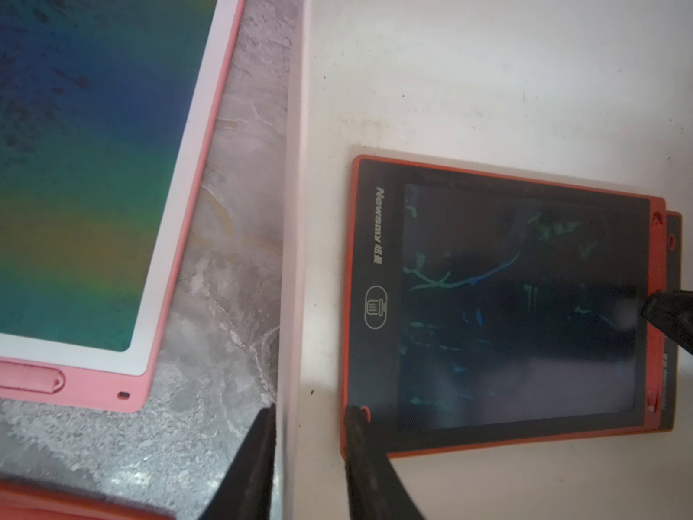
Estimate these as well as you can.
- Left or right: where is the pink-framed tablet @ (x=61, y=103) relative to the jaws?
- Should be left.
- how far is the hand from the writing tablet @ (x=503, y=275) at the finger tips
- Around 14 centimetres to the writing tablet @ (x=503, y=275).
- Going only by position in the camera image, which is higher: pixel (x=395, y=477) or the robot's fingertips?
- In the camera image, the robot's fingertips appear higher than pixel (x=395, y=477).
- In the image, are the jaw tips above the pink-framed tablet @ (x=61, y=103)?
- No.
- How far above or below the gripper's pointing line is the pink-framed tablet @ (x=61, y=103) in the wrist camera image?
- Offset is 9 centimetres up.
